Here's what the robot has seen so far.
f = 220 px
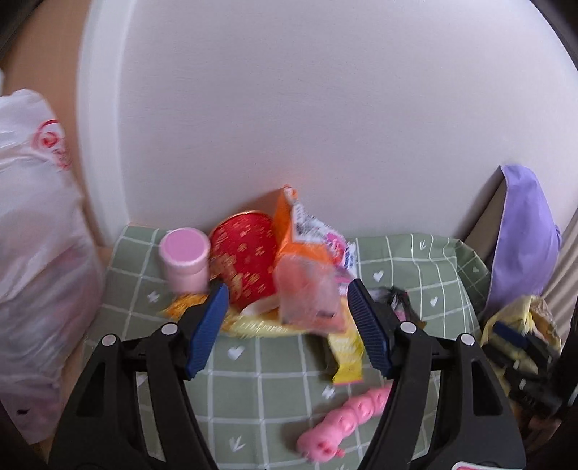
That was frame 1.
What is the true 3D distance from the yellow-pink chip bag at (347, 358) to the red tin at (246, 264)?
14.3 cm
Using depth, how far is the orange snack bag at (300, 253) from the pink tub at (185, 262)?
11.0 cm
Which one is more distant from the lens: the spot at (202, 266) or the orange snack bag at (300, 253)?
the spot at (202, 266)
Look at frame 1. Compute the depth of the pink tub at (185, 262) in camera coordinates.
18.8 cm
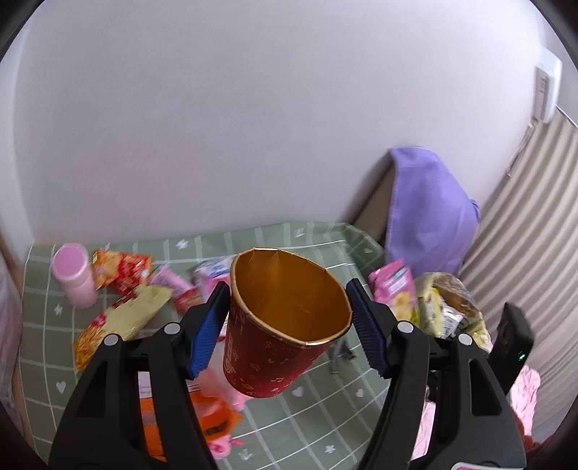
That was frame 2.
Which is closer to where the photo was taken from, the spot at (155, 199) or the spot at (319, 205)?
the spot at (155, 199)
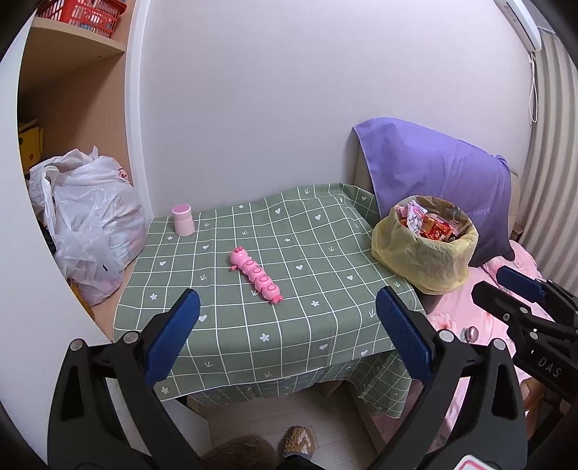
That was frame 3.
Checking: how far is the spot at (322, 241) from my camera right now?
53.5 cm
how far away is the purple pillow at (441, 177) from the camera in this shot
55.8 cm
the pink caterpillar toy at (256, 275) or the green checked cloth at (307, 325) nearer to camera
the green checked cloth
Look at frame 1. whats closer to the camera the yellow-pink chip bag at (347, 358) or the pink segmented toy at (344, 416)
the pink segmented toy
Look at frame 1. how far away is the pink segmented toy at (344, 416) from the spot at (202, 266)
20.1 cm
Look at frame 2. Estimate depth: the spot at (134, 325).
18.4 cm
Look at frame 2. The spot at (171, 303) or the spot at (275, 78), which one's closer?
the spot at (275, 78)
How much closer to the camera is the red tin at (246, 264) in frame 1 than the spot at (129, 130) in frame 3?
18.7 cm
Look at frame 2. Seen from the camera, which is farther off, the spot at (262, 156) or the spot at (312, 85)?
the spot at (262, 156)
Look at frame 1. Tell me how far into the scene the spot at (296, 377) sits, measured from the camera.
19.3 cm
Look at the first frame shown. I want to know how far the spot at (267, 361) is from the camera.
19.8 cm
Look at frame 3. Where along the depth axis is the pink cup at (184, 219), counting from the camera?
49.7 cm
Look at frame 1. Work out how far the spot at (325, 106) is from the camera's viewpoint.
19.3 cm
